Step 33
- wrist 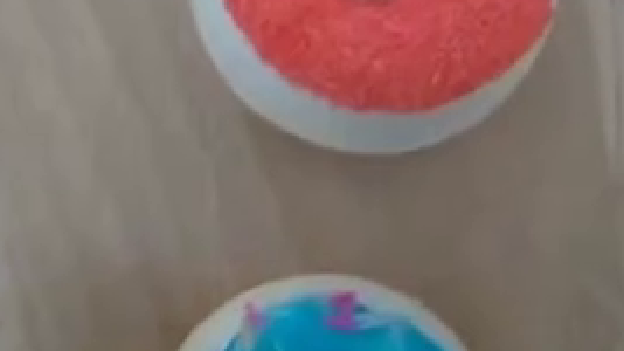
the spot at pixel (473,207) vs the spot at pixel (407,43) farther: the spot at pixel (473,207)
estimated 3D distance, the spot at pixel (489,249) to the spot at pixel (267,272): 0.035 meters
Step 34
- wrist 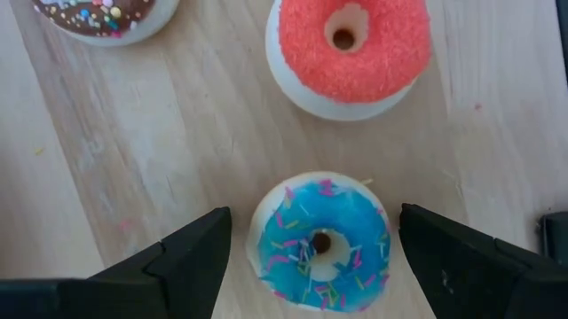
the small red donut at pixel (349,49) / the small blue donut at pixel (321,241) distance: 0.062 meters
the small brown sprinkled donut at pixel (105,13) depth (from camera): 0.083 meters
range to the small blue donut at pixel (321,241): 0.095 meters
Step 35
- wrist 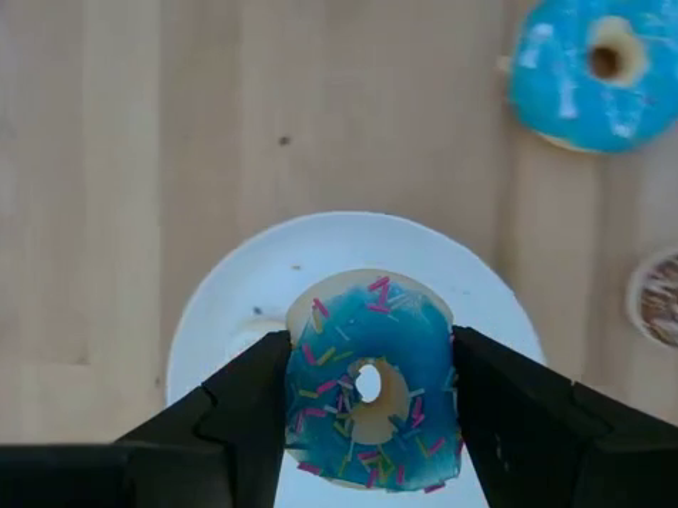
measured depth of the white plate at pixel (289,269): 0.254 meters
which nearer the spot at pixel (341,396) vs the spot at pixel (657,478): the spot at pixel (657,478)
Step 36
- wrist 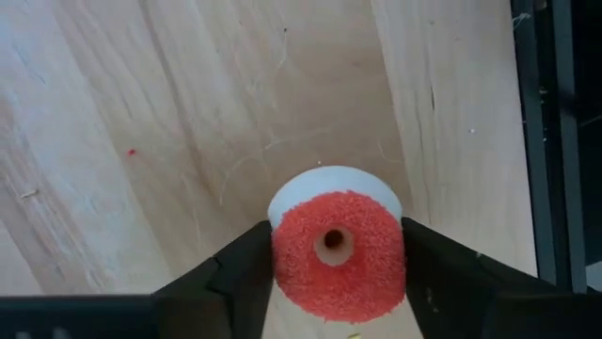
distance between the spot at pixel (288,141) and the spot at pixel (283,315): 0.068 meters
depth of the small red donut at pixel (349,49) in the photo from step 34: 0.087 meters
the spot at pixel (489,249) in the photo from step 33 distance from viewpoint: 0.118 meters
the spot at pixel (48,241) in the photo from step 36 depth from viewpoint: 0.105 meters
